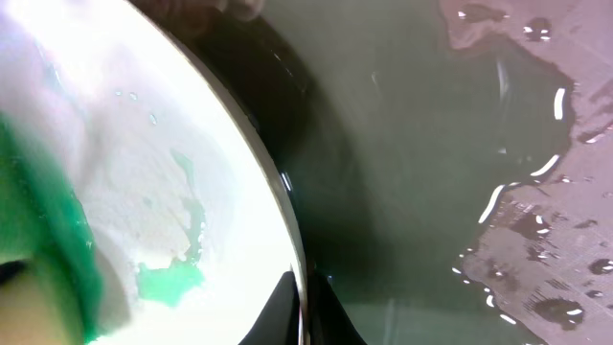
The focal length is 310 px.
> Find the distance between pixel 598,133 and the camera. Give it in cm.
about 6 centimetres
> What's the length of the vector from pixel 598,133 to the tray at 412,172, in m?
about 0.04 metres
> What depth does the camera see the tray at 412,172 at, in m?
about 0.08 metres
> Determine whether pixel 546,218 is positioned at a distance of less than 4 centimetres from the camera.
no
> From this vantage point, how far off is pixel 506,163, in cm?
about 7 centimetres
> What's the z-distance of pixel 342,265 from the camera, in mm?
about 93 millimetres
